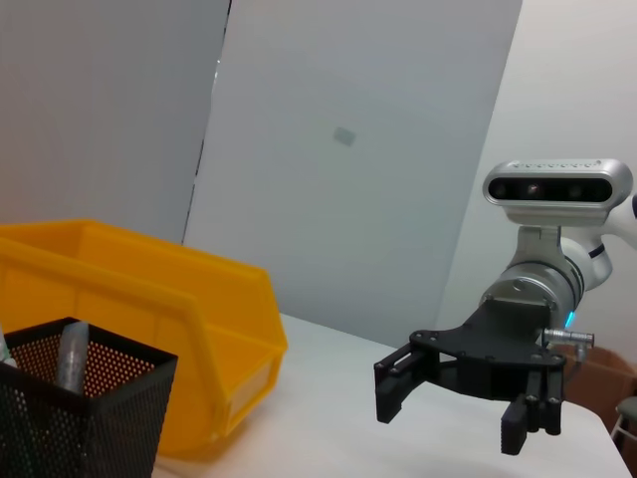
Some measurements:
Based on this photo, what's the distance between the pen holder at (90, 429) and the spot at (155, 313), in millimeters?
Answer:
Just about 152 mm.
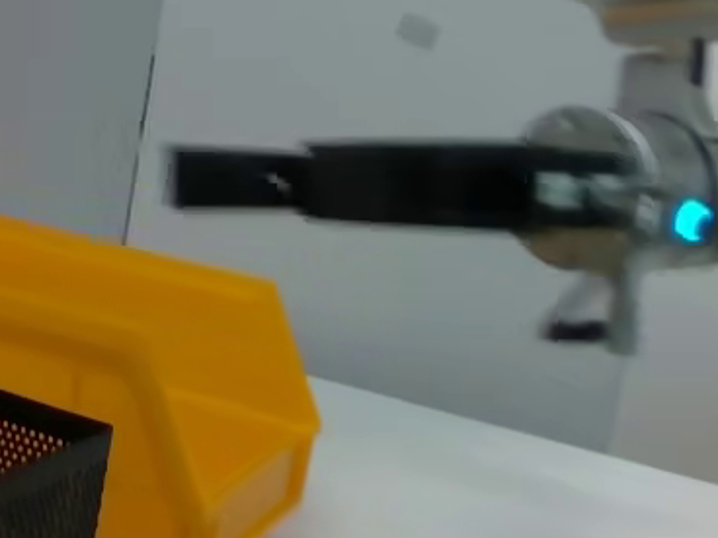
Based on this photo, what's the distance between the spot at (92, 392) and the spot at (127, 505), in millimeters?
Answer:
Just about 43 mm.
